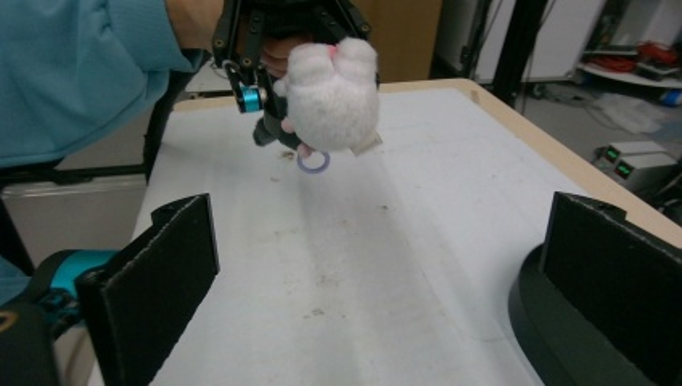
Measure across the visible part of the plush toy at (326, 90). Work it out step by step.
True span ≈ 5.0 cm
Endpoints: (324, 45), (330, 149)
Apparent span = √((330 − 324)² + (149 − 45)²) = 104 px
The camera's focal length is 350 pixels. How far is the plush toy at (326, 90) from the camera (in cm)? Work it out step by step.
Distance from the camera = focal length × true span / apparent span = 350 × 5.0 / 104 = 16.8 cm
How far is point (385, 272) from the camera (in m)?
0.316
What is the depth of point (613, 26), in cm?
254.5
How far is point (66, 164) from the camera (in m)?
1.443
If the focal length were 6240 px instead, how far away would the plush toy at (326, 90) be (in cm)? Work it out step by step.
Distance from the camera = focal length × true span / apparent span = 6240 × 5.0 / 104 = 300.0 cm
